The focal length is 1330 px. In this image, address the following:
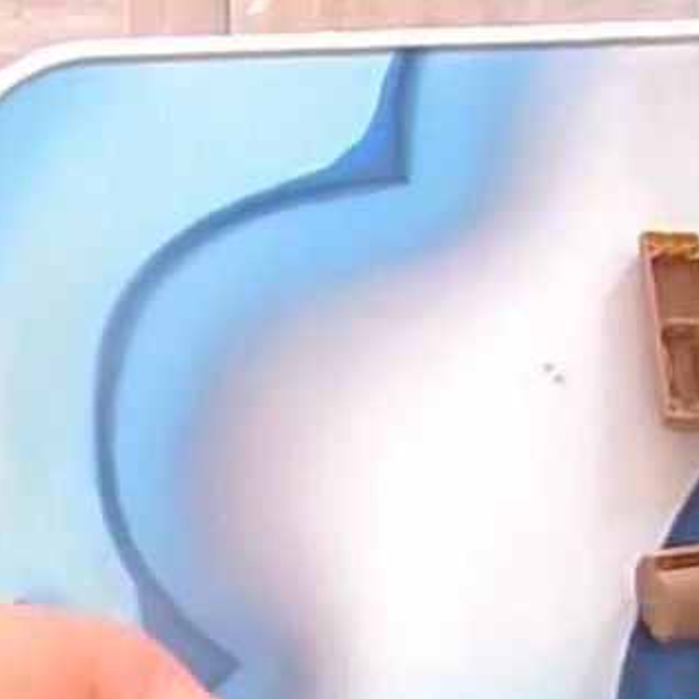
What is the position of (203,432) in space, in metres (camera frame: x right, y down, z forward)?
(-0.036, 0.020, 0.322)

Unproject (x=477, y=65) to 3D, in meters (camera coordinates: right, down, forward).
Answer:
(0.033, -0.075, 0.358)

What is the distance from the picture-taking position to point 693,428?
32.7 cm

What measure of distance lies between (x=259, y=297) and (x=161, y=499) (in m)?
0.058

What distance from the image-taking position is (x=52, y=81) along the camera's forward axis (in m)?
0.344

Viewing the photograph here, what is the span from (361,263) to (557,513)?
0.078 m

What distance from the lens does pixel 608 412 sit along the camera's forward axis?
335 millimetres

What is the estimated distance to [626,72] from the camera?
0.363 meters

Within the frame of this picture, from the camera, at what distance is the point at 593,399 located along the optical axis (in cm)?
33.6

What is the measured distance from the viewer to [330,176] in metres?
0.345

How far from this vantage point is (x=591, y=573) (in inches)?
12.63

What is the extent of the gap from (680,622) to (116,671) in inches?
5.52

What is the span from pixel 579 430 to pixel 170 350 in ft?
0.334

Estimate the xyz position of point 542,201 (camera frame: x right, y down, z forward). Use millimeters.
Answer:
(48, -37, 347)

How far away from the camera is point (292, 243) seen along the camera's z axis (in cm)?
33.9

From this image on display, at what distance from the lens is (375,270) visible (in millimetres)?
341
